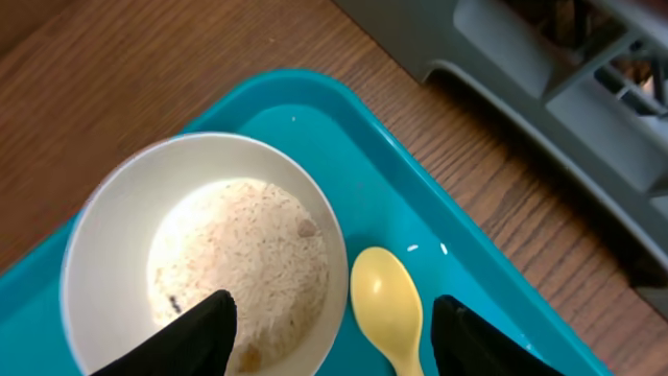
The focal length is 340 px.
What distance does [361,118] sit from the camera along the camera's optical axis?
179mm

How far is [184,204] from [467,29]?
15.6cm

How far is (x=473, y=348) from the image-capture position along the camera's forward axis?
6.9 centimetres

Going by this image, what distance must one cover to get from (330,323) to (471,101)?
5.60 inches

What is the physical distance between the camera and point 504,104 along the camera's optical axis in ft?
0.51

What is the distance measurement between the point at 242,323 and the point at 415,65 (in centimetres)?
16.3

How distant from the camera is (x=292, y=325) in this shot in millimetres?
161

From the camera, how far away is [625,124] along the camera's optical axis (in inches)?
4.73

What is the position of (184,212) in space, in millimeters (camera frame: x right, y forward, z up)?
(-78, 176, -12)

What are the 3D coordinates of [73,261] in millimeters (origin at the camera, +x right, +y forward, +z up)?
(-111, 143, -31)

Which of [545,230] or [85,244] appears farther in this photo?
[545,230]

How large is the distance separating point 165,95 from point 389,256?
164mm

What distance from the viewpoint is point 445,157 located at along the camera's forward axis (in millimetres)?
190

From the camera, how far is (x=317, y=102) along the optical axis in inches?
7.58

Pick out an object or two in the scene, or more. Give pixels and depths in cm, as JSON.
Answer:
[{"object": "white bowl", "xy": [209, 260], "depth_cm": 17.4}, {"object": "yellow spoon", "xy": [386, 303], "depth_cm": 16.6}]

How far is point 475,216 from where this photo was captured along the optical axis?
0.601 feet

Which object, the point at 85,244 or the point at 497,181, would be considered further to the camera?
the point at 497,181
